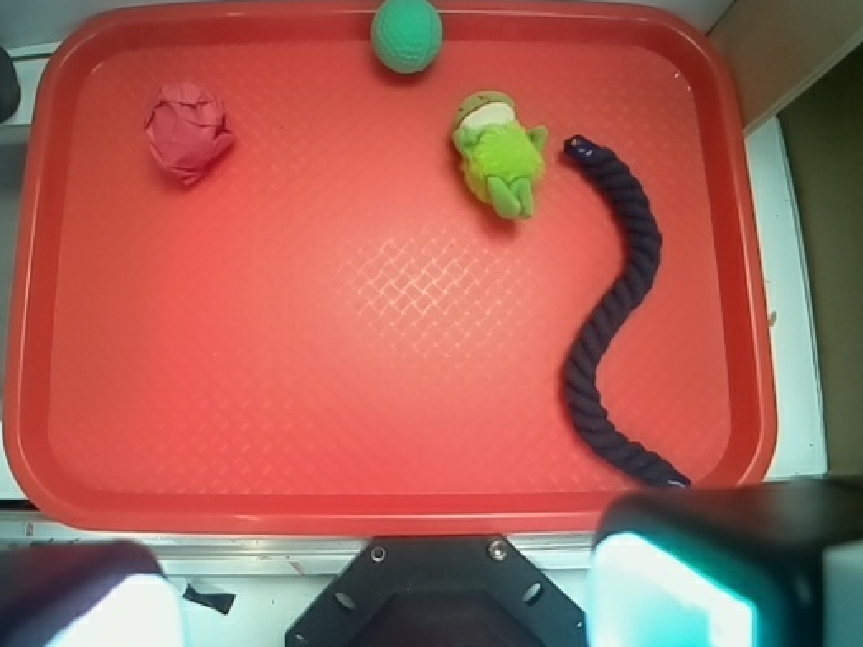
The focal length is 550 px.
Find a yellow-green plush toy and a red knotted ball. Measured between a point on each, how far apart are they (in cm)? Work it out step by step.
Yellow-green plush toy: at (500, 155), depth ~ 28.3 cm
Red knotted ball: at (185, 131), depth ~ 27.6 cm
Difference across the image ~ 16.4 cm
Depth difference = 28.3 - 27.6 = 0.7 cm
Distance = sqrt(difference across the image**2 + depth difference**2) = sqrt(16.4**2 + 0.7**2) = 16.4 cm
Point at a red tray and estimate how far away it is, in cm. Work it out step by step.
Position in the image: (306, 504)
Edges: (15, 268), (759, 268)
Apparent span = 759 - 15 = 744 px
Actual span ~ 41.2 cm
Distance = focal length * actual span / apparent span = 550 * 41.2 / 744 = 30.5 cm
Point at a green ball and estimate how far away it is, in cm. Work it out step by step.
Position in the image: (406, 30)
Edges: (372, 33), (443, 33)
Apparent span = 443 - 372 = 71 px
Actual span ~ 4.0 cm
Distance = focal length * actual span / apparent span = 550 * 4.0 / 71 = 31.0 cm
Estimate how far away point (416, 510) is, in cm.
27.7
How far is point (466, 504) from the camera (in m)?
0.28
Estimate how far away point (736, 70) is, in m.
0.30
